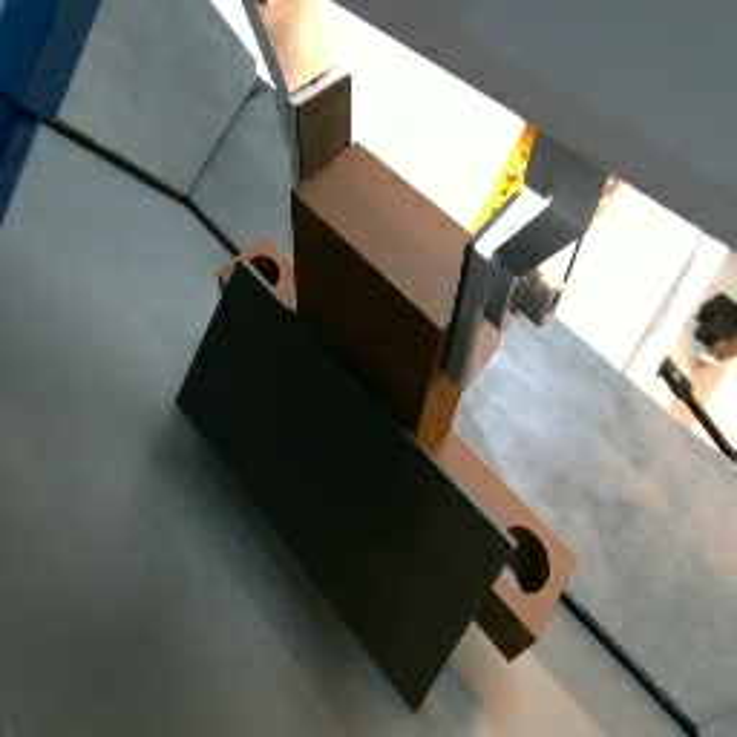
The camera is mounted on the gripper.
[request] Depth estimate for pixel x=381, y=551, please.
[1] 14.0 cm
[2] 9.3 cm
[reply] [1]
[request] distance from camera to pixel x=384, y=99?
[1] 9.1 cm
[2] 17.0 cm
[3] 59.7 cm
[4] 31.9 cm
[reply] [3]
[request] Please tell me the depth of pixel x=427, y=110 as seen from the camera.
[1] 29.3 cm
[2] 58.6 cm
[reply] [2]
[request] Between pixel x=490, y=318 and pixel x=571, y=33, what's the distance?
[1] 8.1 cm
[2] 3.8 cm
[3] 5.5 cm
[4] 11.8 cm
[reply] [3]
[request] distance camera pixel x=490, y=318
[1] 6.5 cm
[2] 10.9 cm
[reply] [2]
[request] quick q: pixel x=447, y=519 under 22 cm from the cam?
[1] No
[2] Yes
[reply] [2]
